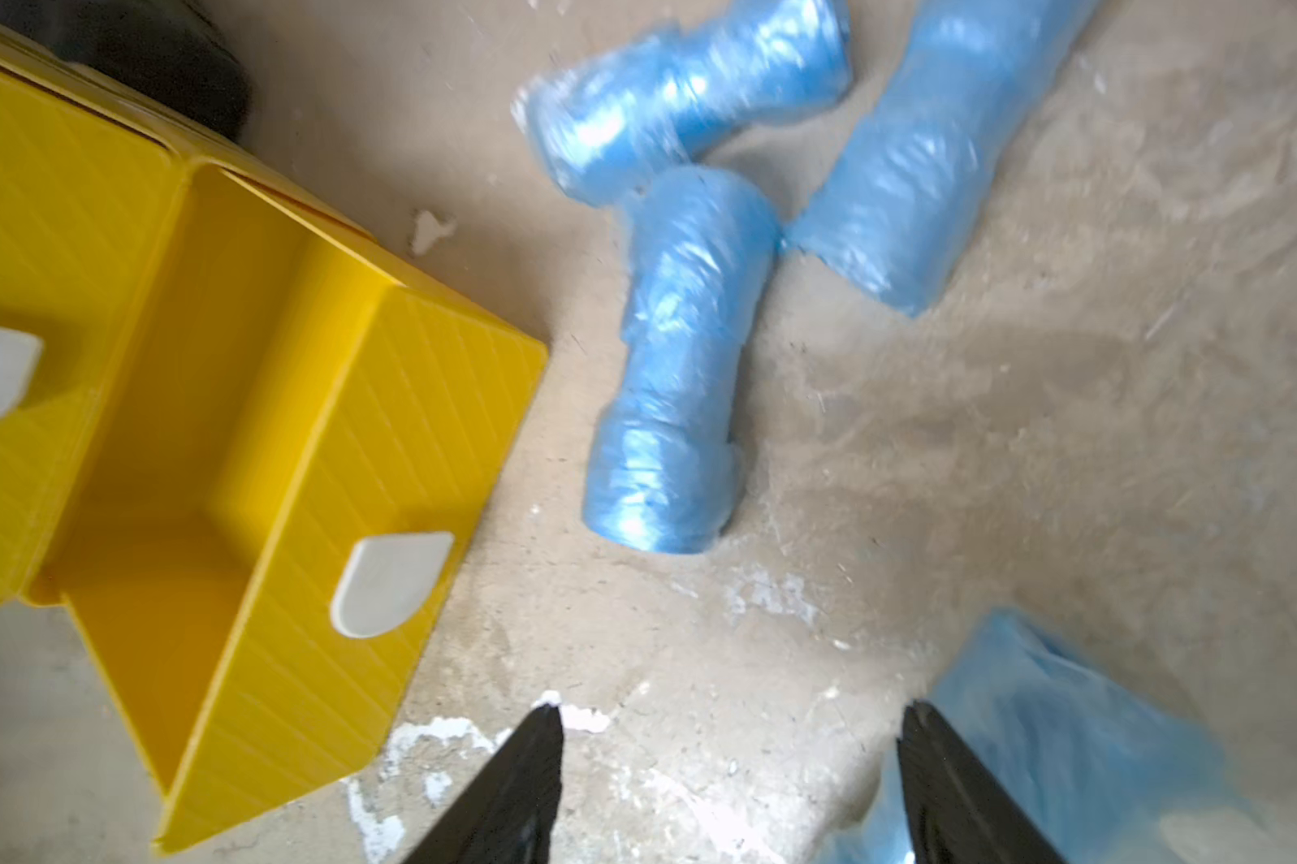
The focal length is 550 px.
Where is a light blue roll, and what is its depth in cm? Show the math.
Location: (620, 118)
Edge pixels: (541, 161), (847, 12)
Span in pixels = √((847 − 541)² + (161 − 12)²) = 340 px
Actual span ≈ 10.3 cm
Distance = focal length × actual span / span in pixels = 550 × 10.3 / 340 = 16.7 cm
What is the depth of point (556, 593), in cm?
20.1
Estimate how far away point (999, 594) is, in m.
0.140
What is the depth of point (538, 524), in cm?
20.9
